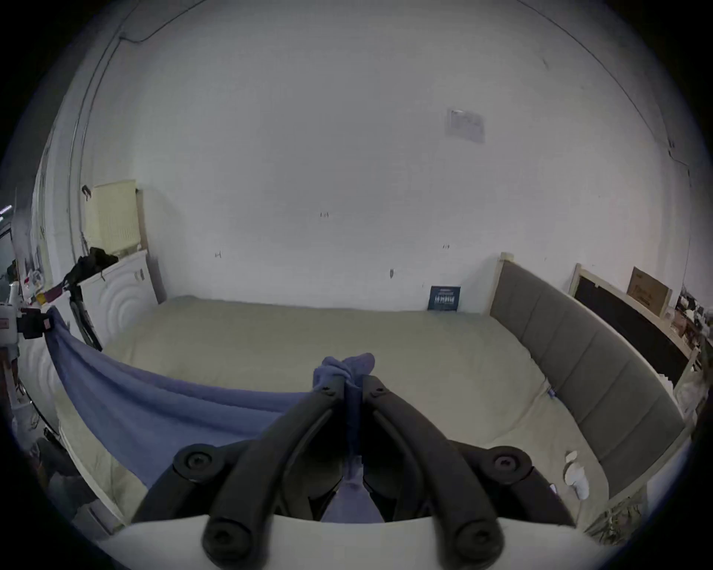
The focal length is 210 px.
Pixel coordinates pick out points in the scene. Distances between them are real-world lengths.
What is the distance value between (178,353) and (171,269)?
0.801 meters

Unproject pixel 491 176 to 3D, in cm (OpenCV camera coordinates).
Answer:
(68.8, -55.7, 84.3)

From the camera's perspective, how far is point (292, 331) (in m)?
0.879

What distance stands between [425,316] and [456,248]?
1.264 feet

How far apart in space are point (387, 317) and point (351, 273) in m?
0.282

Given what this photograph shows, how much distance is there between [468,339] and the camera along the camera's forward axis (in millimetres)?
809

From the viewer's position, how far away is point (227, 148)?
2.667 ft

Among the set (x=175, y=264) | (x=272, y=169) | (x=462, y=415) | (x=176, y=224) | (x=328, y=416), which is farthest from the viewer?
(x=175, y=264)

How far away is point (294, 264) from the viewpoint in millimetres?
1053

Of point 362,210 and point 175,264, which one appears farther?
point 175,264

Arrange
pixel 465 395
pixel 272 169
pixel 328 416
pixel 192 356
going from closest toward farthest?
pixel 328 416
pixel 465 395
pixel 192 356
pixel 272 169

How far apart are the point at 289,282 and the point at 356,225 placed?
18.14 inches

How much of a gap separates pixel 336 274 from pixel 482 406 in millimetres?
858

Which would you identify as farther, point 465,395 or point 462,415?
point 465,395

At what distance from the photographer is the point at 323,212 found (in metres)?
0.954

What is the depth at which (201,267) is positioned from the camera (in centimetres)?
107.1

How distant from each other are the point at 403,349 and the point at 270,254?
2.611ft

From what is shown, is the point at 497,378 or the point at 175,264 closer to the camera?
the point at 497,378

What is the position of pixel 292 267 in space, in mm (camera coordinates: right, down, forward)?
(-331, -94, 1059)

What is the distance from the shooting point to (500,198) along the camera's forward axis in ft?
2.893

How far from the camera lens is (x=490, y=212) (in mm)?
915

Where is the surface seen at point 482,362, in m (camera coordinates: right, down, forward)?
(0.469, 0.288, 0.663)

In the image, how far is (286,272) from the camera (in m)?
1.070
